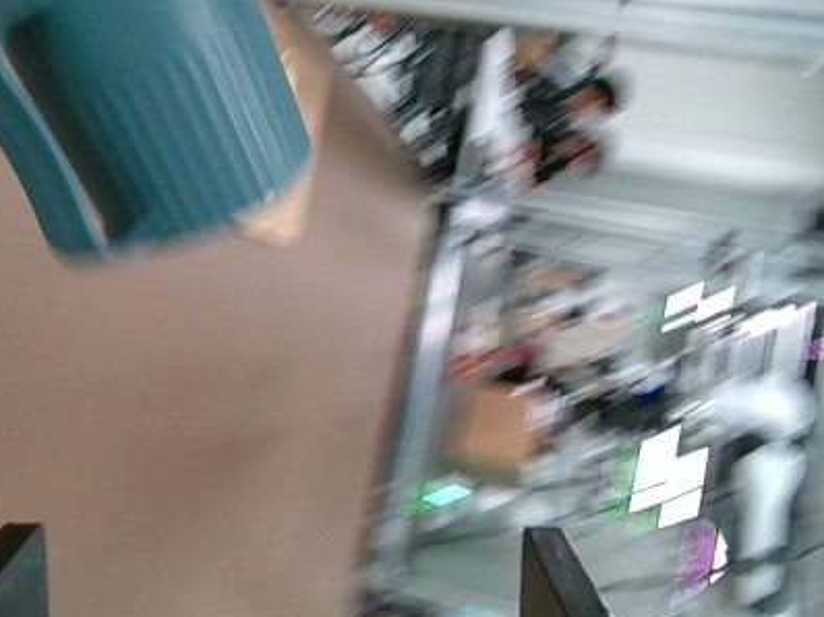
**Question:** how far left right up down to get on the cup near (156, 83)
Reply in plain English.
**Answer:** 3.8 centimeters to the left and 9.8 centimeters up, roughly.

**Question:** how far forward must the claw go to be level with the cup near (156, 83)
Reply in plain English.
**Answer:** Estimated 5.5 centimeters.

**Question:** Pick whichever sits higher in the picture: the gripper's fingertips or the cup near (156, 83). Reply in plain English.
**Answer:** The cup near (156, 83) is higher in the picture.

